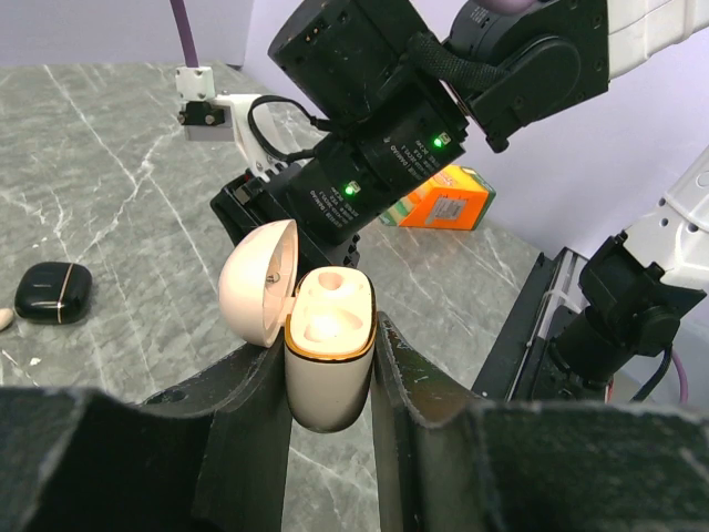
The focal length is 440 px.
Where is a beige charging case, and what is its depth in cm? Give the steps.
Position in the image: (328, 318)
Endpoints: (250, 232), (365, 397)
Span in pixels = √((365 - 250)² + (397 - 232)²) = 201 px
Real span ≈ 5.0 cm
Distance = focal length × real span / span in pixels = 440 × 5.0 / 201 = 10.9 cm
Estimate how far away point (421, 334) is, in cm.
43.5
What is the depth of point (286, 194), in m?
0.276
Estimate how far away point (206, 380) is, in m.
0.085
